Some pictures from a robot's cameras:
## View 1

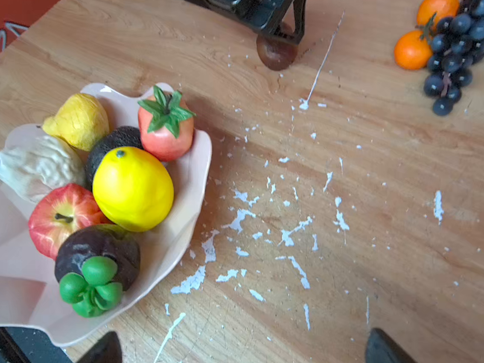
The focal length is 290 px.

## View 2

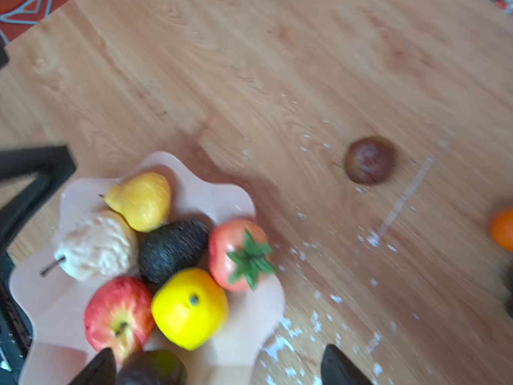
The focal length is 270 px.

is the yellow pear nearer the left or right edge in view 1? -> Left
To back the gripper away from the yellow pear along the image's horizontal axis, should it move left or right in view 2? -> Right
